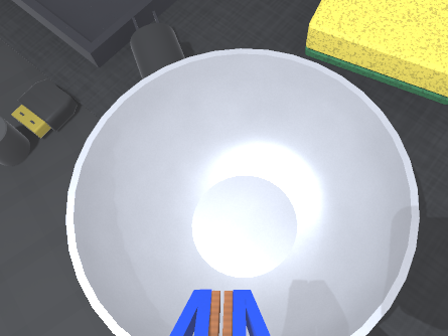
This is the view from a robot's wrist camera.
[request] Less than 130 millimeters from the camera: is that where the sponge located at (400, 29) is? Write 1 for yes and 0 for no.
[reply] 0
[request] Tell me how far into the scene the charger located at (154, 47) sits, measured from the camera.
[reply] 223 millimeters
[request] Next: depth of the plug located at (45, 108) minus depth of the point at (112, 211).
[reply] 51 millimeters
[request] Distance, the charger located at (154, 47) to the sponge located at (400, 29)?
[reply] 137 millimeters
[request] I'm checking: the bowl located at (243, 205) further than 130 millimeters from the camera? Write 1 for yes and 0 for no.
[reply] 1
